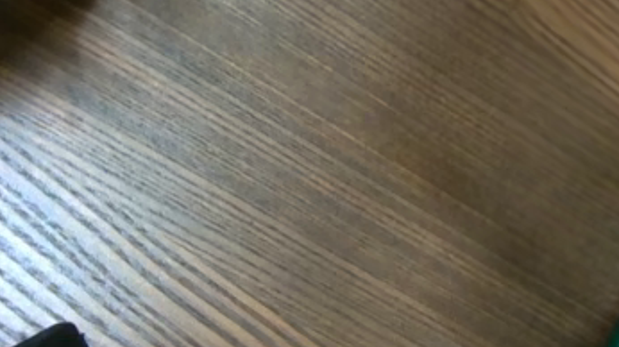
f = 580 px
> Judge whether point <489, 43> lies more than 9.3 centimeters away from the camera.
yes
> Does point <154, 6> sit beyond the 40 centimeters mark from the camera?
no
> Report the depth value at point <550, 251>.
18.0 centimeters
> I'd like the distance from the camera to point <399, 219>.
18.5 centimeters
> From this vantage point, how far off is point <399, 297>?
18.8 centimeters
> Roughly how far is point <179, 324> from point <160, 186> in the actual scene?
4.5 centimeters
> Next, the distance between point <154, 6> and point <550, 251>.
14.6 centimeters
